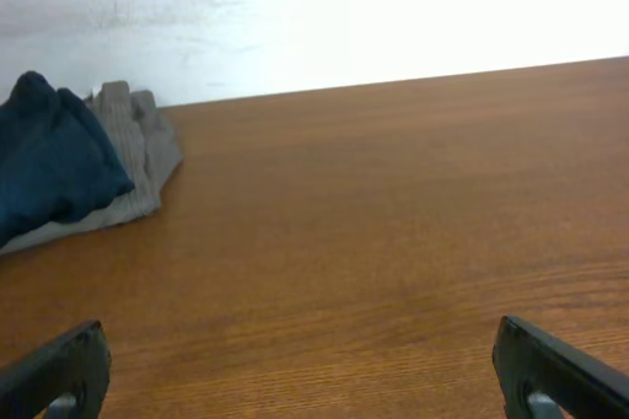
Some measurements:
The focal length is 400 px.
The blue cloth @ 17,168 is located 34.6 centimetres from the end effector's fingertips.
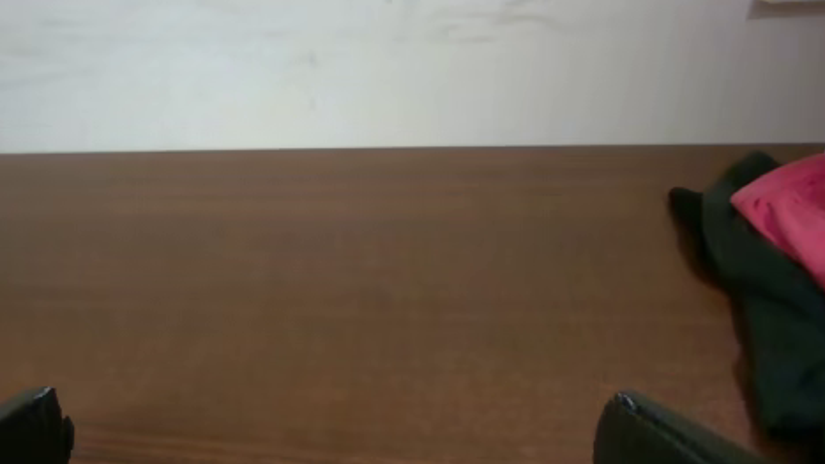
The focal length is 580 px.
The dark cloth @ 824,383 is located 32.8 centimetres from the end effector's fingertips.
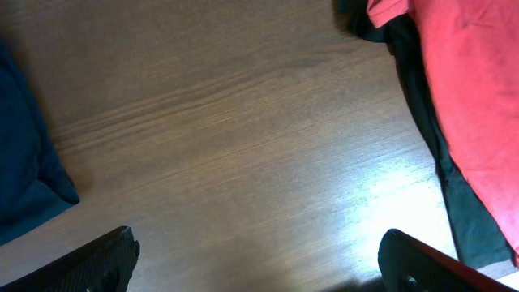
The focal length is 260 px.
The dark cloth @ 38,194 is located 35.5 centimetres from the end effector's fingertips.
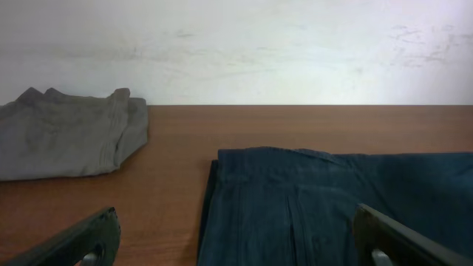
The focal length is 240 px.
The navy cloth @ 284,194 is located 27.1 centimetres from the end effector's fingertips.
